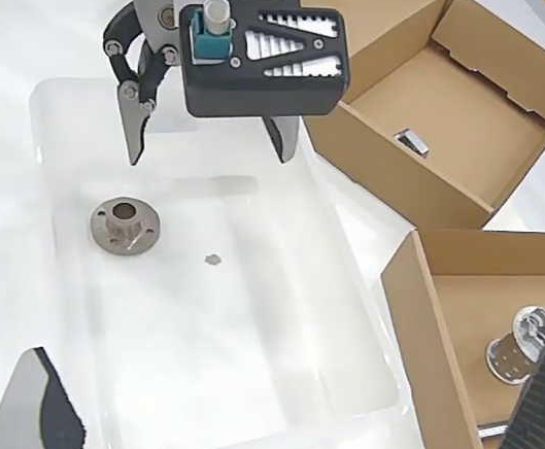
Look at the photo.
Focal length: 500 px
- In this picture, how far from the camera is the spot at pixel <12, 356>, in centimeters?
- That's 34.4 cm.
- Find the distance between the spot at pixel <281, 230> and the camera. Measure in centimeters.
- About 44.6 cm.
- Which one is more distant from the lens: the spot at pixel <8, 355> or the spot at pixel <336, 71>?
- It's the spot at pixel <8, 355>.
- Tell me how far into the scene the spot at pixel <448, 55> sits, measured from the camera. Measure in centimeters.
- Close to 70.2 cm.
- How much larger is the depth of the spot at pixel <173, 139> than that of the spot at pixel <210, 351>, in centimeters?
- 11.4 cm more distance.
